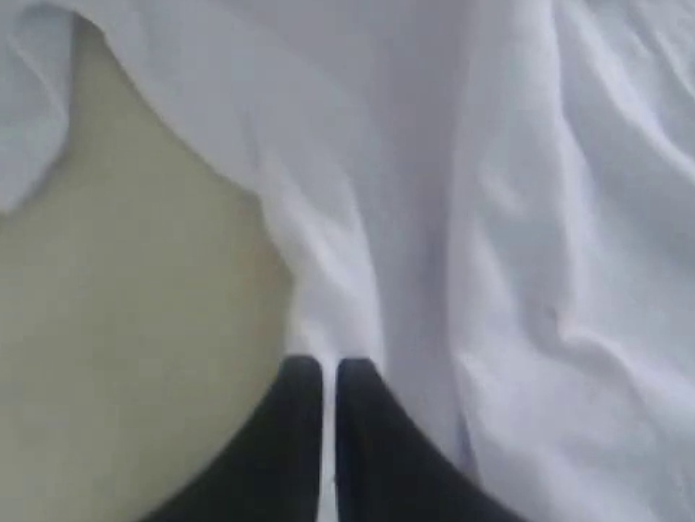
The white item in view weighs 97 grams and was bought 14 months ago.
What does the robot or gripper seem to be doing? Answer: Handling white cloth, perhaps to fold it
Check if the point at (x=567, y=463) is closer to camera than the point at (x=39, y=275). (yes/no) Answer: No
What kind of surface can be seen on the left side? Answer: A plain beige or tan surface
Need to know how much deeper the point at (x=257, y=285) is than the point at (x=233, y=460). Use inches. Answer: About 6.7 inches
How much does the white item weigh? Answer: The white item weighs 97 grams.
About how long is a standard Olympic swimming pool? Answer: 50 metres
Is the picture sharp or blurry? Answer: The picture is rather blurry and soft.
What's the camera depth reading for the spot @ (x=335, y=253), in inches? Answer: About 10.3 inches
